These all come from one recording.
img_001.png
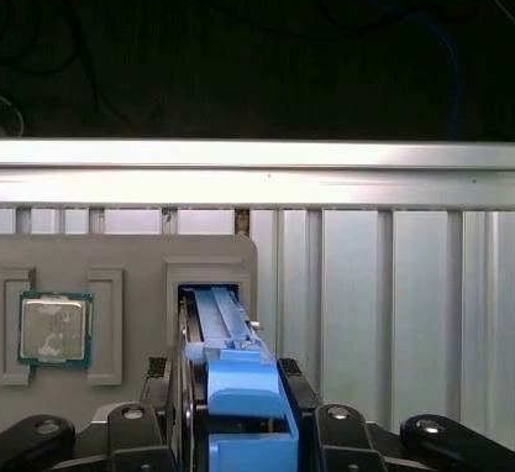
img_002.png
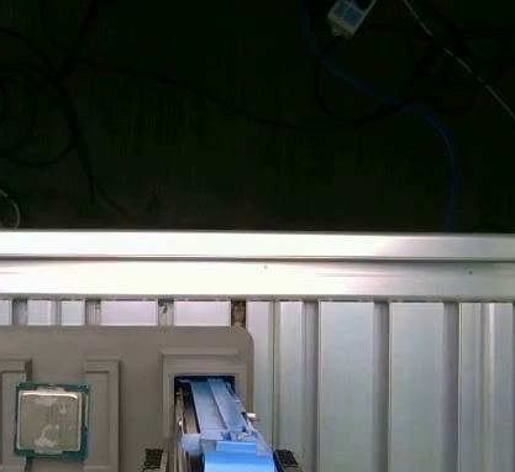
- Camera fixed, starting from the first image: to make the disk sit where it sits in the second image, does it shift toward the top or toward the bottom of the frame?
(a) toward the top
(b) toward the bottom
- b
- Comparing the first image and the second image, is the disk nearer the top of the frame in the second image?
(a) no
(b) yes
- a
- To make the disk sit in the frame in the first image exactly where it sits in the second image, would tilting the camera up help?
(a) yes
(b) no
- a
